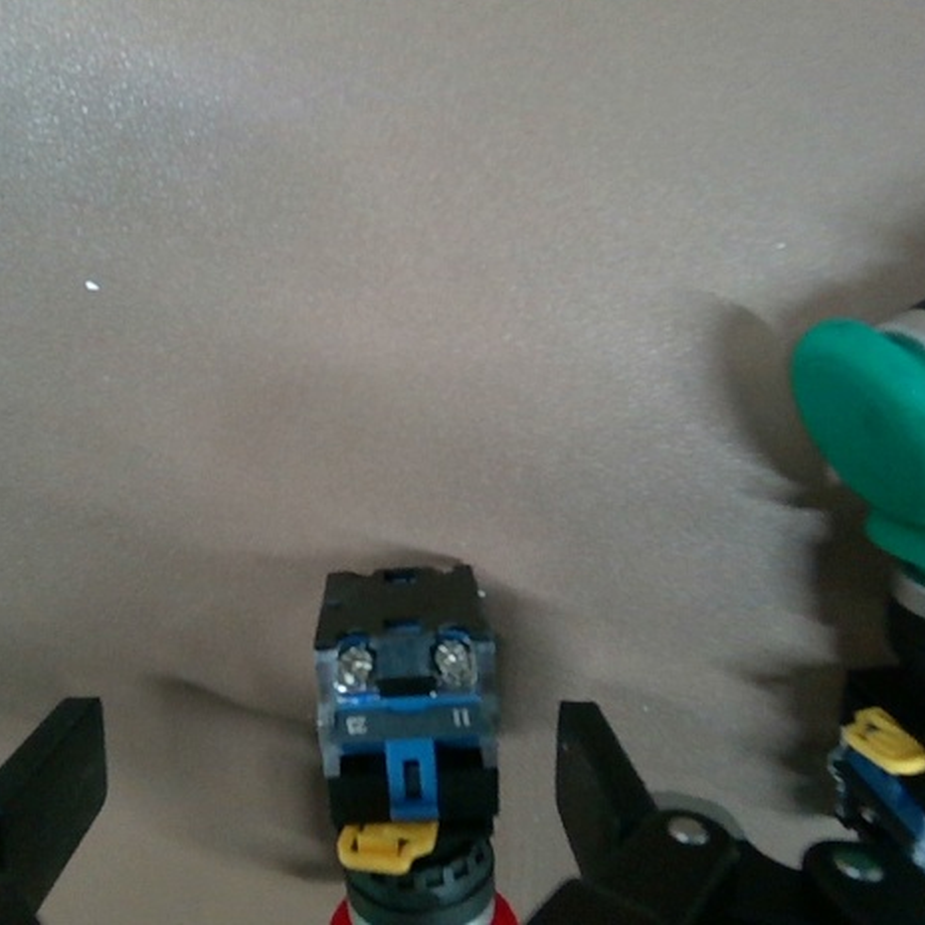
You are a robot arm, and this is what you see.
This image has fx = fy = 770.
* **lateral correction for the red-capped button at (410, 719):** Right
* **range to the red-capped button at (410, 719):** 4.8 in
* **wrist-cam vertical offset from the tool axis to the red-capped button at (410, 719):** Up: 0.9 in
